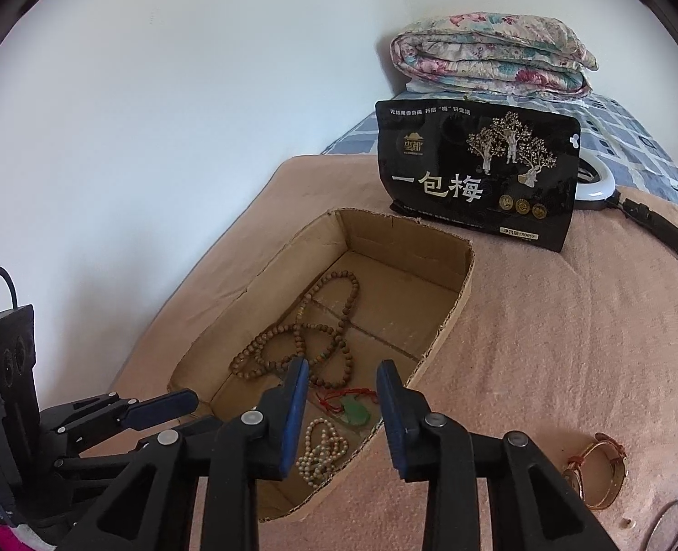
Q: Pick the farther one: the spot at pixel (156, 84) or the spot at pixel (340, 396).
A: the spot at pixel (156, 84)
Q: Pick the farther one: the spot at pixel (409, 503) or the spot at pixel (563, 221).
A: the spot at pixel (563, 221)
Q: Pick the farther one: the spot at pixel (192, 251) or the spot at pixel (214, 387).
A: the spot at pixel (192, 251)
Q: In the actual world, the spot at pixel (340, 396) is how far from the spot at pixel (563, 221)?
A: 28.0 centimeters
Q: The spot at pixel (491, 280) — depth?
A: 25.5 centimeters
